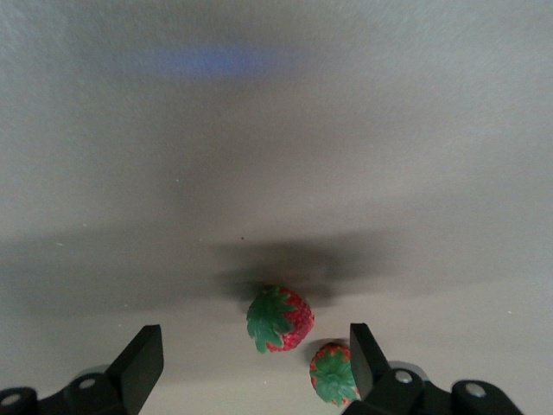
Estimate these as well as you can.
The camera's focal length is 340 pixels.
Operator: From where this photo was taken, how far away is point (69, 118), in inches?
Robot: 5
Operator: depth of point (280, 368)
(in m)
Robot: 0.21
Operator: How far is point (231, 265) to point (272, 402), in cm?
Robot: 13
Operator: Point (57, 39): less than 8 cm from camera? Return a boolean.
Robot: False
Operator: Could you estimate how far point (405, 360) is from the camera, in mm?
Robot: 207
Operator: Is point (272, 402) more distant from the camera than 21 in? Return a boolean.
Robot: False
